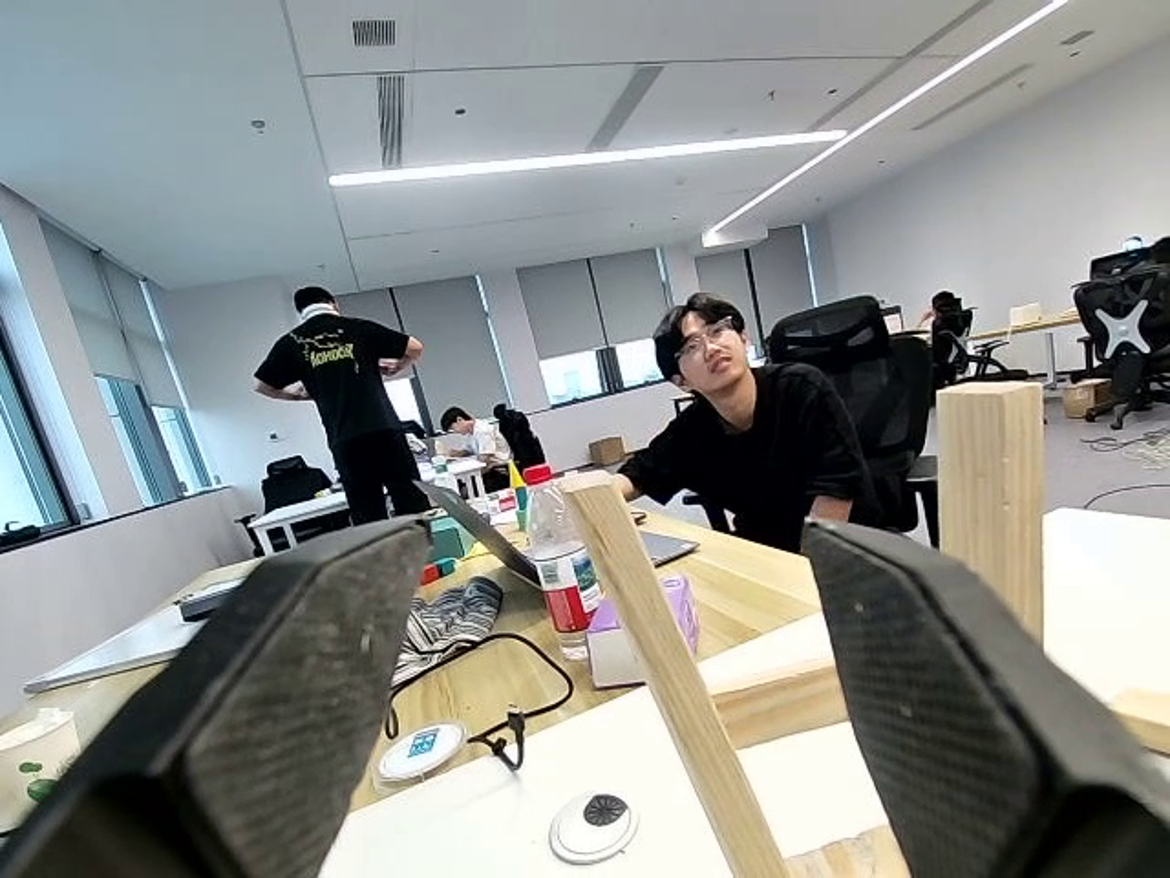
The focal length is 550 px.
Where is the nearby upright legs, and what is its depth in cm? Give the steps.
Location: (668, 703)
Endpoints: (650, 689), (699, 668)
Size in the image = sqrt((699 - 650)**2 + (689 - 668)**2) = 53 px
True size ~ 1.8 cm
Depth = focal length * true size / size in the image = 550 * 1.8 / 53 = 18.7 cm
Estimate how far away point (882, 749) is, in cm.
7.2
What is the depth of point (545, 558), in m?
0.583
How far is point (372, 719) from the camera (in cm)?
7.7
